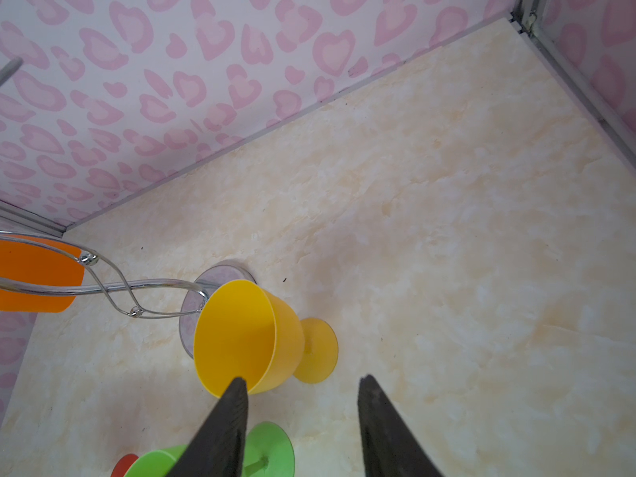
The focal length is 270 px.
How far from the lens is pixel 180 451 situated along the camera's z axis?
0.20m

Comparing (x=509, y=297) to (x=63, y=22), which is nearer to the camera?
(x=509, y=297)

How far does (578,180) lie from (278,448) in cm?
44.8

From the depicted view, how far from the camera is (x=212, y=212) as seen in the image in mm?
518

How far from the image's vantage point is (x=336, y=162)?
0.45 metres

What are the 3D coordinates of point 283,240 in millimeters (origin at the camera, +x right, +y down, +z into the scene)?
(-58, 3, 431)

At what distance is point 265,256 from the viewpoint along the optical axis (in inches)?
16.98

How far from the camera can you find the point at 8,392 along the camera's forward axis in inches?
23.32

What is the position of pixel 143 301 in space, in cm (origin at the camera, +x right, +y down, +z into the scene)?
(-34.3, 11.5, 49.7)

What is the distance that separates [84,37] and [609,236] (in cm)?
72.7

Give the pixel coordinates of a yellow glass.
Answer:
(245, 339)

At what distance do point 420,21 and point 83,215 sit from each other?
3.070 feet

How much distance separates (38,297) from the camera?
240mm

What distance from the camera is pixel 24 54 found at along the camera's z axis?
396 millimetres

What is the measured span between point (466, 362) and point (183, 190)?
0.58 meters

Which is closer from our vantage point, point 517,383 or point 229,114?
point 517,383

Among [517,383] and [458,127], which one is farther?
[458,127]

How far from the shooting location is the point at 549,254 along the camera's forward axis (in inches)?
11.83
